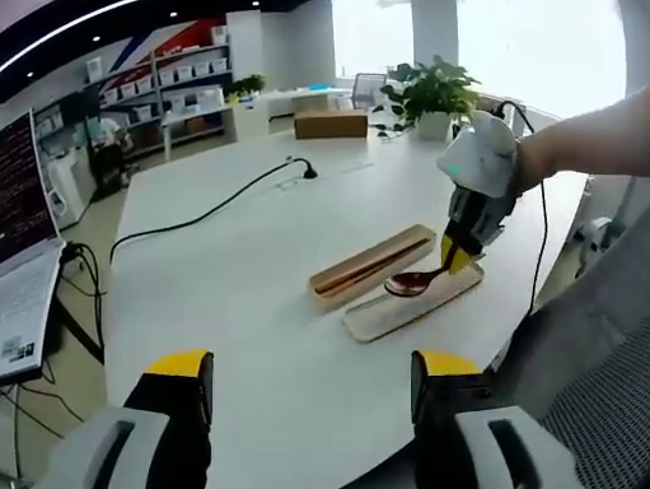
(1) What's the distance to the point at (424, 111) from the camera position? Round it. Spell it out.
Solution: ninety-five centimetres
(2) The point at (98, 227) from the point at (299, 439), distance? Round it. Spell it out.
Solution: three hundred thirty centimetres
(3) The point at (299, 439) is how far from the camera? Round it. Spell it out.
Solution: twenty-two centimetres
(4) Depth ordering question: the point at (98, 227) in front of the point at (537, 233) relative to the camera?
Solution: no
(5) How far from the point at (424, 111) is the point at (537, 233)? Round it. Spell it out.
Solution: seventy-two centimetres
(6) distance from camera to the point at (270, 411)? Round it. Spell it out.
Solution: twenty-four centimetres
